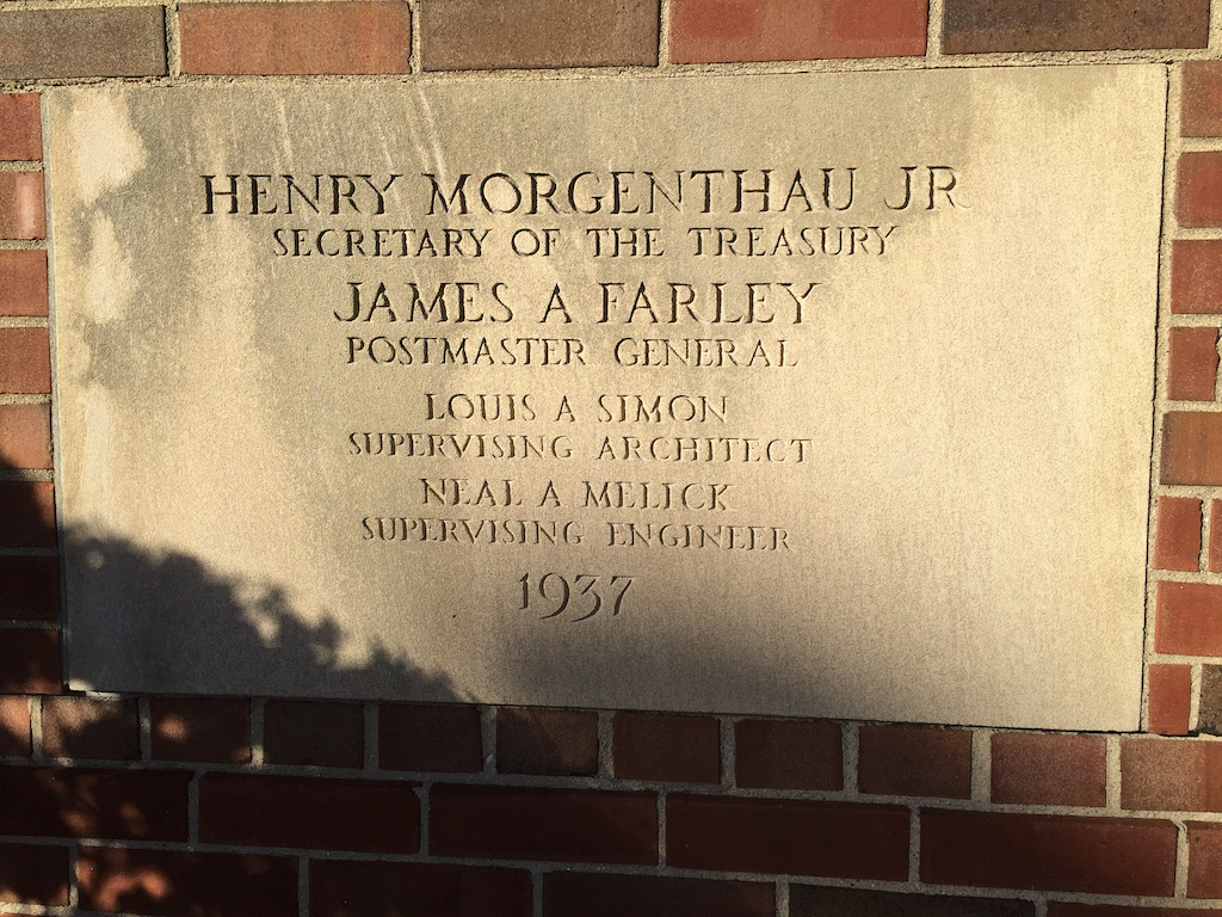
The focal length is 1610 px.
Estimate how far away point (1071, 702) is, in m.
1.33
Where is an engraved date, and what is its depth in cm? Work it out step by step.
Position in the image: (573, 595)
Opposite edges: (522, 596), (627, 594)
Size in pixels = √((627 − 522)² + (596 − 594)²) = 105 px
Physical size ≈ 8.9 cm
Depth = focal length × physical size ÷ size in pixels = 1610 × 8.9 ÷ 105 = 136.5 cm
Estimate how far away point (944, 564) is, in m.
1.32
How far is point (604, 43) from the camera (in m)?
1.33
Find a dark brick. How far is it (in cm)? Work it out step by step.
Position in the image: (1048, 854)
Opposite edges: (920, 847), (1174, 859)
Size in pixels = √((1174 − 920)² + (859 − 847)²) = 254 px
Physical size ≈ 21.6 cm
Depth = focal length × physical size ÷ size in pixels = 1610 × 21.6 ÷ 254 = 136.9 cm
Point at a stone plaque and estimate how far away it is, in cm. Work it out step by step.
Position in the image: (611, 392)
Opposite edges: (63, 383), (1150, 400)
Size in pixels = √((1150 − 63)² + (400 − 383)²) = 1087 px
Physical size ≈ 89.9 cm
Depth = focal length × physical size ÷ size in pixels = 1610 × 89.9 ÷ 1087 = 133.2 cm
